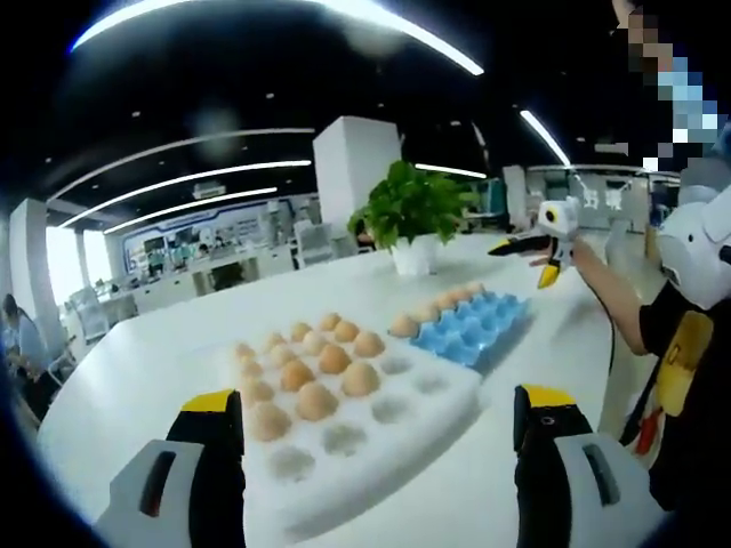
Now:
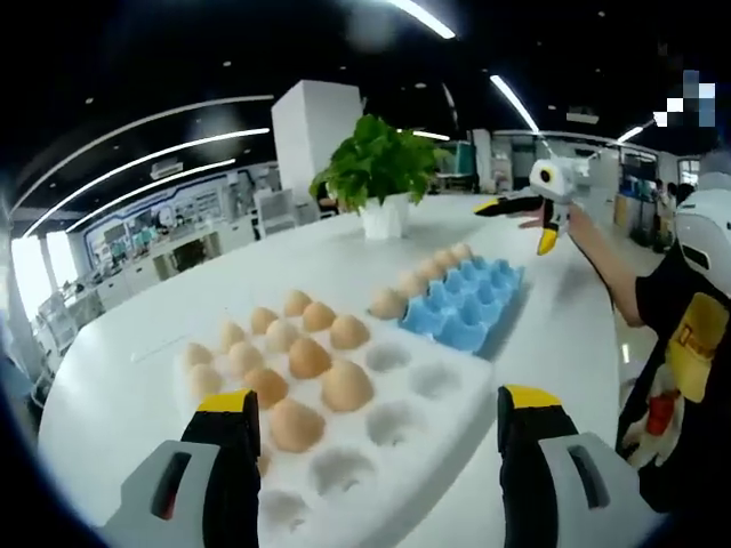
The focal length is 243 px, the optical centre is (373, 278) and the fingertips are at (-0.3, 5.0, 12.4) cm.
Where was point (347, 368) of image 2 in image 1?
[362, 368]
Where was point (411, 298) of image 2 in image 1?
[423, 323]
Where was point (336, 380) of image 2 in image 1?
[353, 375]
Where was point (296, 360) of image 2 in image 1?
[324, 359]
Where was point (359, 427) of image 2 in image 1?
[364, 408]
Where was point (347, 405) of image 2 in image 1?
[358, 392]
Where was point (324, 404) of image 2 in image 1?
[342, 391]
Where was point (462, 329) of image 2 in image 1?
[462, 348]
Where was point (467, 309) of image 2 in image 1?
[469, 333]
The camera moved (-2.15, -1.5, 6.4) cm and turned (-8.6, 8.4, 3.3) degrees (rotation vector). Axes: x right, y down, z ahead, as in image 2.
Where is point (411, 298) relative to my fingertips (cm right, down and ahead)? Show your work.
In image 1: (423, 323)
Lens distortion: too large to triangulate
Estimated depth: about 29.3 cm
Right of the camera = (x - centre x) * depth / focal length = (411 - 373) * 29.3 / 243 = 4.6 cm
Down from the camera = (y - centre y) * depth / focal length = (298 - 278) * 29.3 / 243 = 2.4 cm
From the fingertips = (right, down, depth) - fingertips = (4.6, 2.4, 29.3) - (-0.3, 5.0, 12.4) = (4.9, -2.6, 16.9) cm
Is that point where the fingertips would close? no
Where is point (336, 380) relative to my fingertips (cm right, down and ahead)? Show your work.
In image 1: (353, 375)
Lens distortion: small
Corrected for the turn = (353, 375) rotated by (8.6, -8.4, -3.3) degrees = (323, 338)
Parallax in y = 338 - 380 = -42 px
Pixels from centre = 338 - 278 = 60 px
Depth = (focal length * move down - pixels from centre * move ahead) / parallax = (243 * (-1.5) - 60 * 6.4) / (-42) = (-364.5 - 384) / (-42) = -748.5 / (-42) = 17.8 cm
Right of the camera: about -2.9 cm
Down from the camera: about 8.0 cm
From the fingertips = (right, down, depth) - fingertips = (-2.9, 8.0, 17.8) - (-0.3, 5.0, 12.4) = (-2.6, 3.0, 5.4) cm
Is that point where the fingertips would close? no
